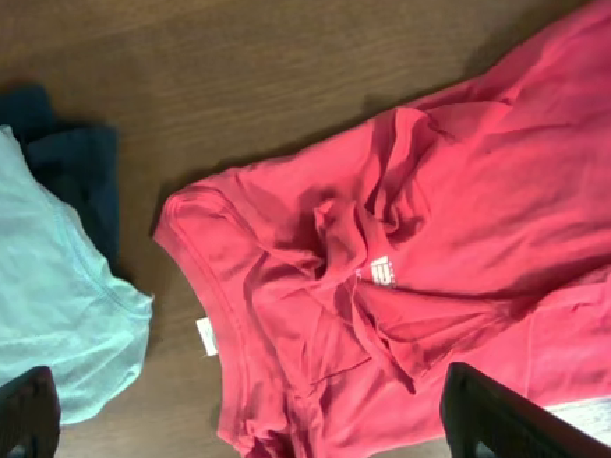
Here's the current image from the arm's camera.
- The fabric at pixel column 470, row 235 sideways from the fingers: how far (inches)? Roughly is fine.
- Should be 7 in right.
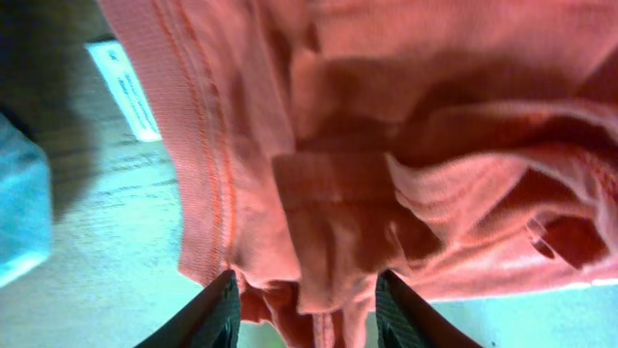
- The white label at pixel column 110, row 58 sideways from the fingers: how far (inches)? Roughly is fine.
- Should be 2 in left.
